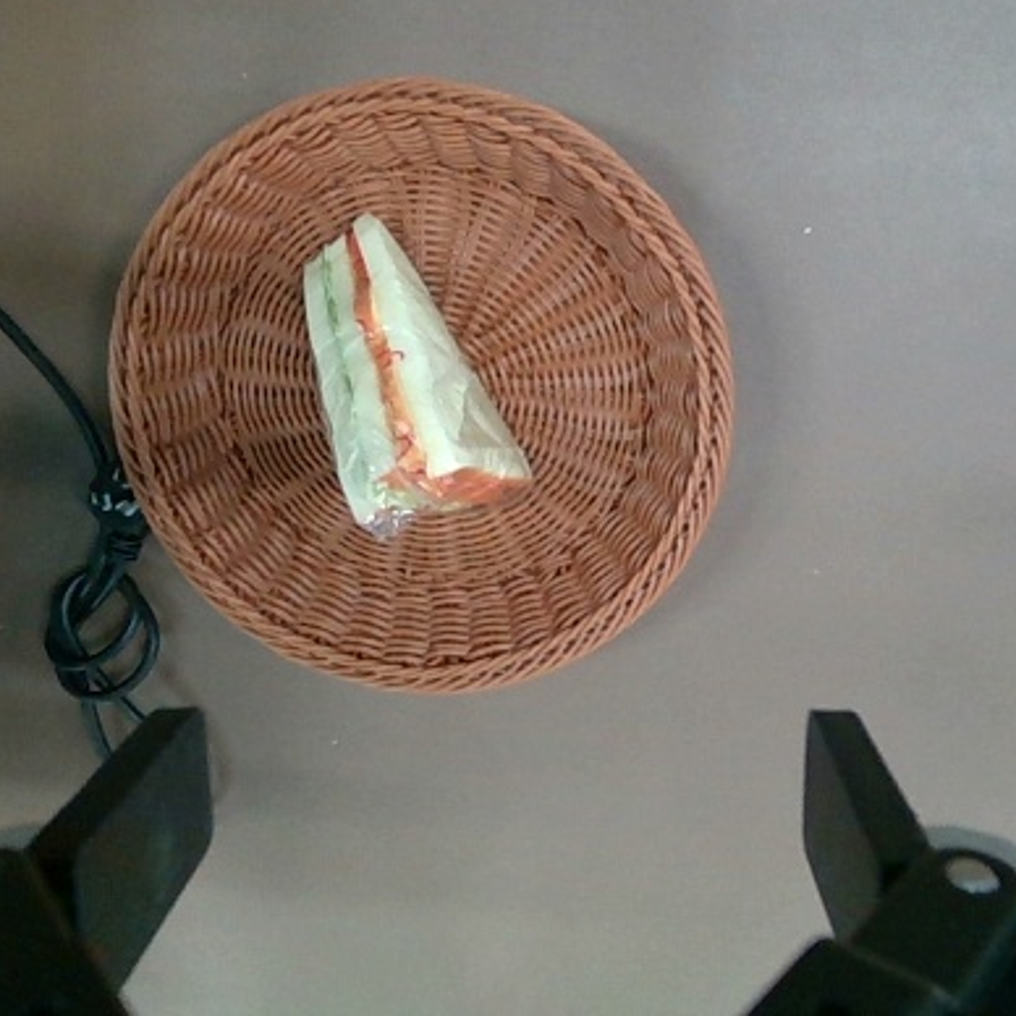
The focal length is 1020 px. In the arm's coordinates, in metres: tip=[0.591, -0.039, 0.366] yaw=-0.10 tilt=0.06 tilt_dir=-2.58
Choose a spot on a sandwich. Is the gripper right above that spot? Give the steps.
Sandwich: at (401, 381)
Where the gripper would land: (597, 363)
Gap right in the image ≈ -0.078 m
Gap up in the image ≈ 0.007 m
Image right, in the arm's axes = (cos(yaw), sin(yaw)) = (cos(-0.10), sin(-0.10)) = (0.995, -0.100)
Image up, in the arm's axes = (-sin(yaw), cos(yaw)) = (0.100, 0.995)
Move = gap right × image right + gap up × image up = -0.078 × (0.995, -0.100) + 0.007 × (0.100, 0.995) = (-0.077, 0.015) m
Target = tip + move = (0.591, -0.039) + (-0.077, 0.015) = (0.514, -0.024) m
Distance to move = √((-0.077)² + 0.015²) = 0.078 m
Lined up (within 0.02 m)? 0.078 ≥ 0.02, so no
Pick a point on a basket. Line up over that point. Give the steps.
Basket: at (614, 208)
Where the gripper would land: (597, 363)
Gap right in the image ≈ 0.009 m
Gap up in the image ≈ 0.076 m
Image right, in the arm's axes = (cos(yaw), sin(yaw)) = (cos(-0.10), sin(-0.10)) = (0.995, -0.100)
Image up, in the arm's axes = (-sin(yaw), cos(yaw)) = (0.100, 0.995)
Move = gap right × image right + gap up × image up = 0.009 × (0.995, -0.100) + 0.076 × (0.100, 0.995) = (0.017, 0.075) m
Target = tip + move = (0.591, -0.039) + (0.017, 0.075) = (0.608, 0.036) m
Distance to move = √(0.017² + 0.075²) = 0.077 m
Already lined up (within 0.02 m)? 0.077 ≥ 0.02, so no
